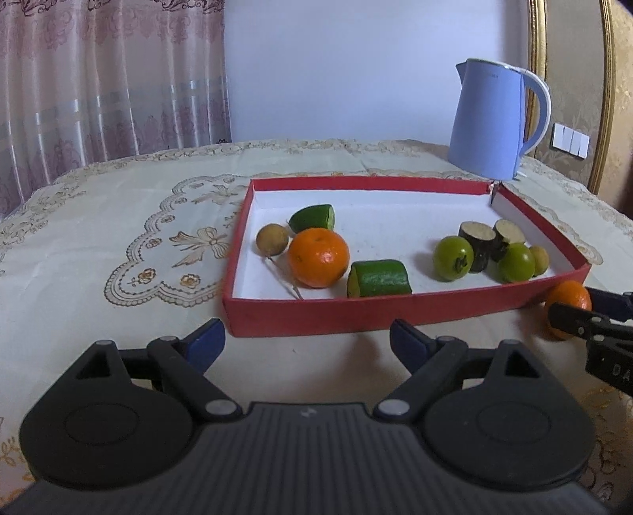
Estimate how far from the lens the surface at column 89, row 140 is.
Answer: The camera is 0.663 m from the surface at column 89, row 140.
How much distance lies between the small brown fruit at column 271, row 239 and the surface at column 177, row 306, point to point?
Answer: Just about 0.091 m.
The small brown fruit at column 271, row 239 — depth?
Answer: About 0.237 m.
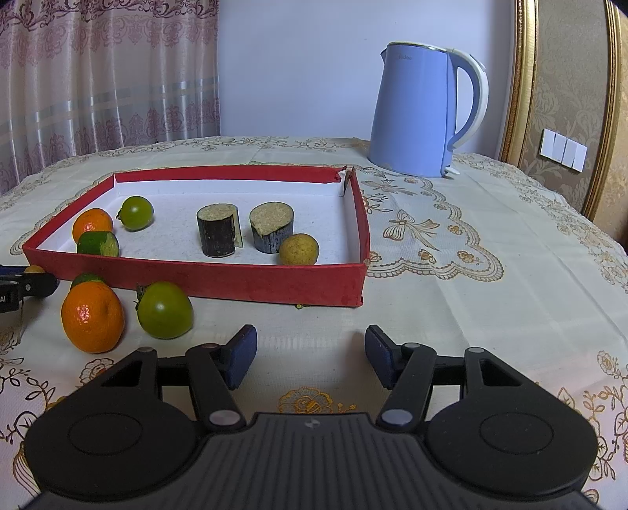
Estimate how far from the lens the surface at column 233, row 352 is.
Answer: The camera is 0.095 m from the surface at column 233, row 352.
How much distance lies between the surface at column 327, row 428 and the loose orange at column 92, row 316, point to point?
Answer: Just about 0.147 m.
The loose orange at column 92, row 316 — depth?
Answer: About 0.129 m.
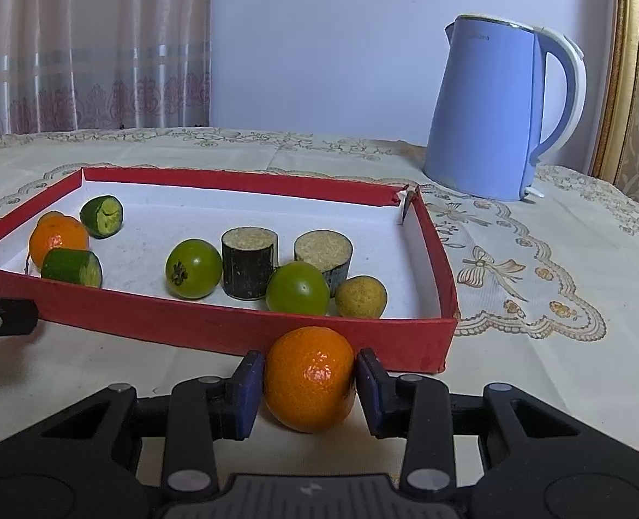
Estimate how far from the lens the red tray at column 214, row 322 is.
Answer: The camera is 0.184 m from the red tray at column 214, row 322.
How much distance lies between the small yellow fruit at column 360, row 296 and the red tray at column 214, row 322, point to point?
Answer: Just about 0.079 m.
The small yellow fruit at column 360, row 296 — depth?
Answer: About 0.217 m.
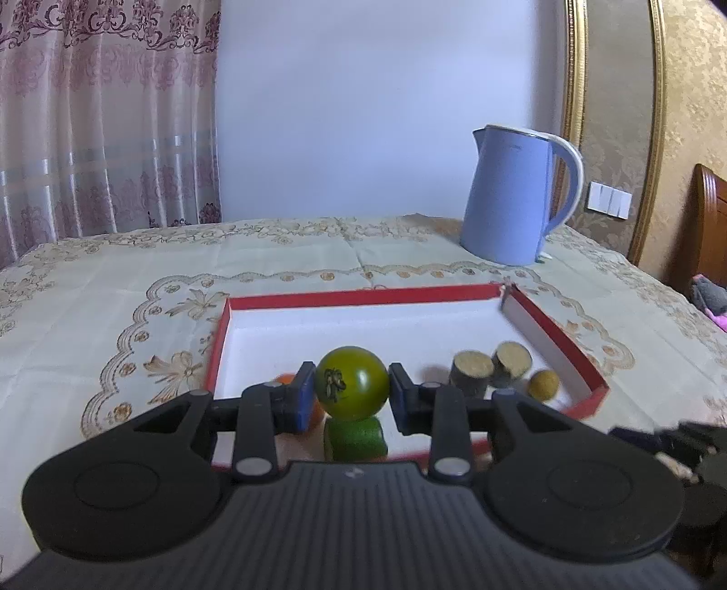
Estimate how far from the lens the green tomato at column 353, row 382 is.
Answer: The camera is 0.131 m from the green tomato at column 353, row 382.
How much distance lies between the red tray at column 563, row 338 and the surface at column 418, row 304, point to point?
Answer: Just about 0.160 m.
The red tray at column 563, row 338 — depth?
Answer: About 0.288 m.
